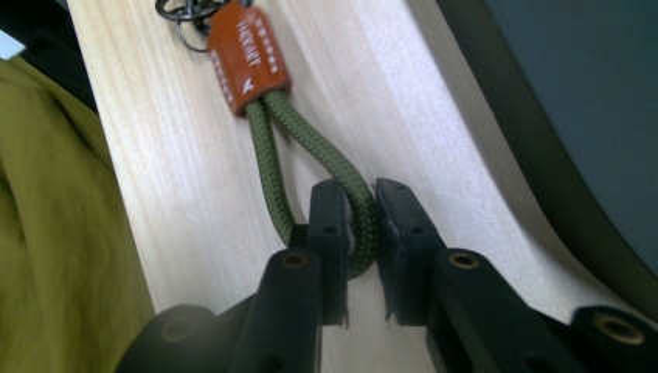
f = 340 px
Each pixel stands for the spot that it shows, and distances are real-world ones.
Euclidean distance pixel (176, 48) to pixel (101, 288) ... 13 centimeters
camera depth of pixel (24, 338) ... 17 centimeters
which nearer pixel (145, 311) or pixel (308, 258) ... pixel (308, 258)
